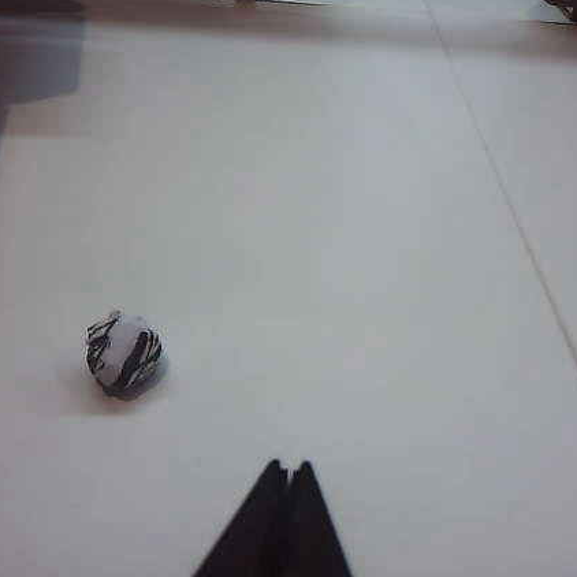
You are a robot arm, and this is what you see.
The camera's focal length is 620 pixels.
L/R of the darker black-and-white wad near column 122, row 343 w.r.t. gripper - left
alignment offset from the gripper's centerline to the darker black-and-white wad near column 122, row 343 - left 8 centimeters / down 8 centimeters
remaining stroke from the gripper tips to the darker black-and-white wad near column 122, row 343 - 12 centimeters
